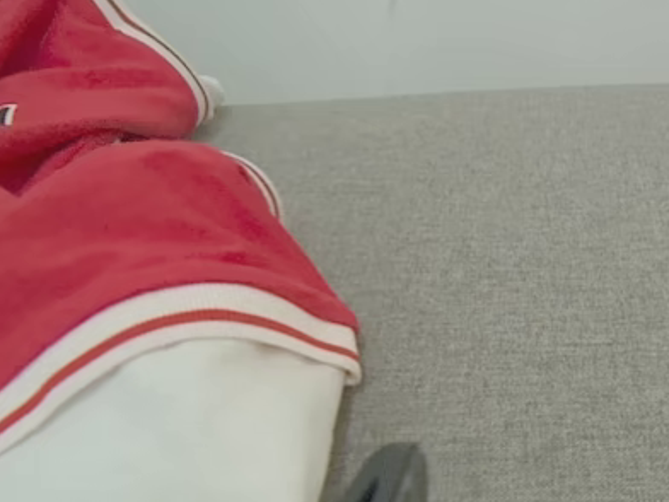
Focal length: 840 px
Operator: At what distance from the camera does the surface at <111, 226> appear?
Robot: 0.221 metres
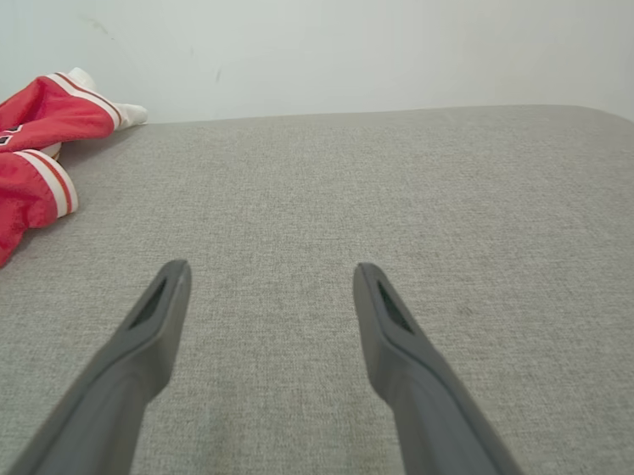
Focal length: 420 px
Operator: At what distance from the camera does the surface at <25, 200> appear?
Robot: 0.223 metres
